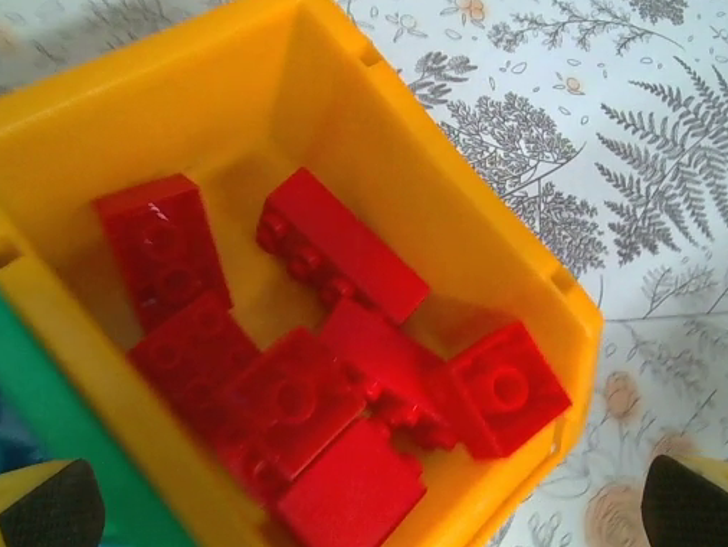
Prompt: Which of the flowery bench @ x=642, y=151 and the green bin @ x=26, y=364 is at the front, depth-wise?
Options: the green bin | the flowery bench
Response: the green bin

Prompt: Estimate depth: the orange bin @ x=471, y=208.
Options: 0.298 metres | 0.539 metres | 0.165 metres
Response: 0.165 metres

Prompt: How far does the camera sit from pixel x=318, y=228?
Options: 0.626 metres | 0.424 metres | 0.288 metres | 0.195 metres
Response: 0.195 metres

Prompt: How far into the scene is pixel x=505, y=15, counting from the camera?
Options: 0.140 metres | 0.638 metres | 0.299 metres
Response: 0.299 metres

